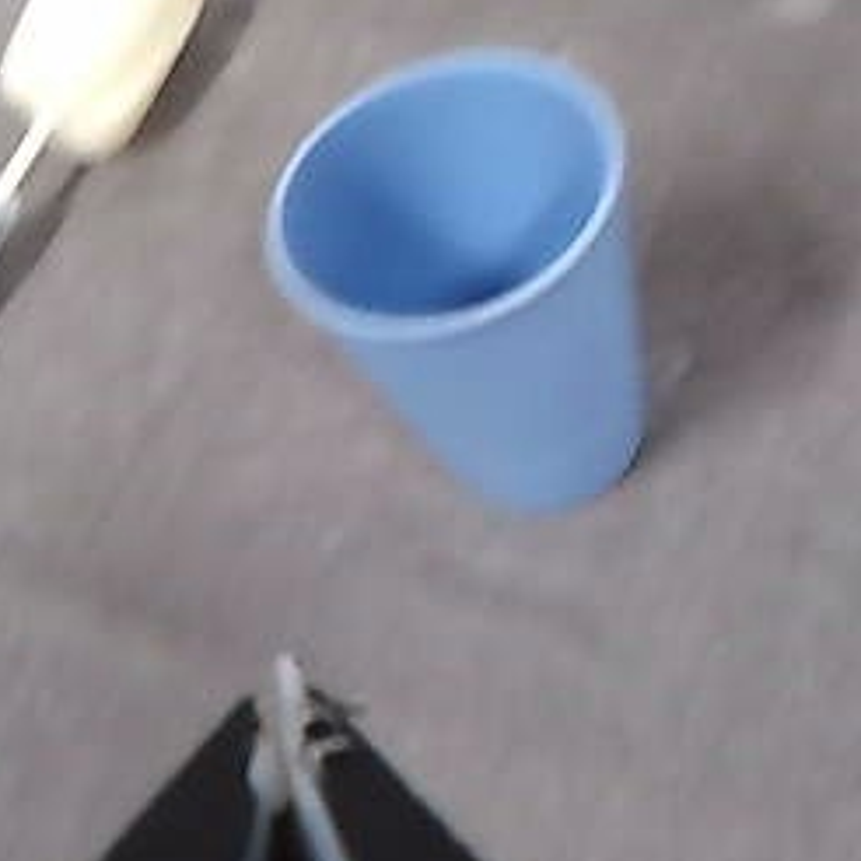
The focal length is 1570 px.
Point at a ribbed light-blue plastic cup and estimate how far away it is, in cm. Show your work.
Pixel: (449, 225)
Endpoints: (435, 57), (468, 479)
Apparent size = √((468 - 435)² + (479 - 57)²) = 423 px
Actual size ≈ 10.7 cm
Depth = focal length × actual size / apparent size = 1570 × 10.7 / 423 = 39.7 cm
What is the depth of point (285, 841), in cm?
11.0
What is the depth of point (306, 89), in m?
0.55
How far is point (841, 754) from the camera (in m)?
0.37
